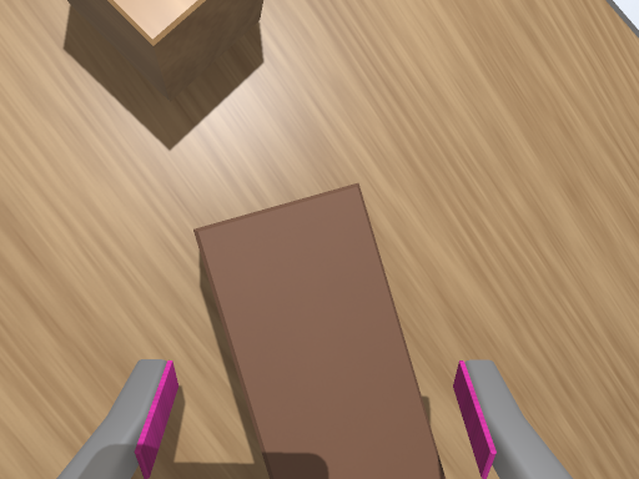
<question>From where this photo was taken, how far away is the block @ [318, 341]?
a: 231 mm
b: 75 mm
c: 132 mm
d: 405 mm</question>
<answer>c</answer>
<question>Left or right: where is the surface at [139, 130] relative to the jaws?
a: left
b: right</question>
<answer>a</answer>
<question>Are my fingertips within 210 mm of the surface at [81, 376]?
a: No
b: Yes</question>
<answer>b</answer>
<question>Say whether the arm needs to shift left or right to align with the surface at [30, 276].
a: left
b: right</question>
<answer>a</answer>
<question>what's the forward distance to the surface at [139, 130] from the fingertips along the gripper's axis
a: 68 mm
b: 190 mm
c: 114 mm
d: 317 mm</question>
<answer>a</answer>
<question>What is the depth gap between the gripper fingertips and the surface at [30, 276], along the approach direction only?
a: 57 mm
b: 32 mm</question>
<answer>b</answer>
